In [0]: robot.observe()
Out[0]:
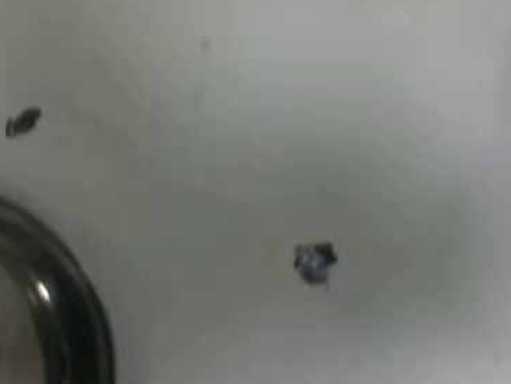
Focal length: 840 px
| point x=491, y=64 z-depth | 8.6 inches. |
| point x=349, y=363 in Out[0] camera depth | 8.8 inches. |
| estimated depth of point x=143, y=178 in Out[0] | 9.4 inches. |
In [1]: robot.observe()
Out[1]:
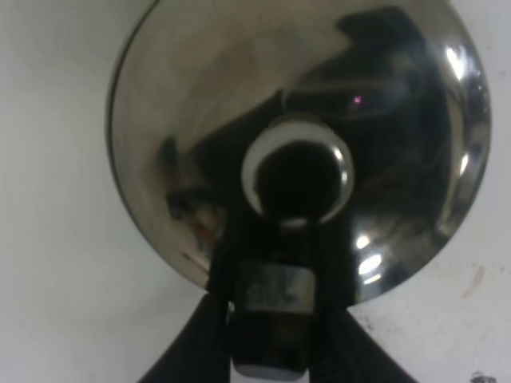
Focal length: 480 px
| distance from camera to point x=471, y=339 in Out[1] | 8.0 inches. |
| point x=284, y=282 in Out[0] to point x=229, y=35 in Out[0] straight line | 2.8 inches. |
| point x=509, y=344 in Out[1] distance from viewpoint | 7.9 inches. |
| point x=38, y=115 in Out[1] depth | 7.5 inches. |
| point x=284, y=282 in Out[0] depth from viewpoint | 9.0 inches. |
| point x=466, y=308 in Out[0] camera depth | 8.6 inches. |
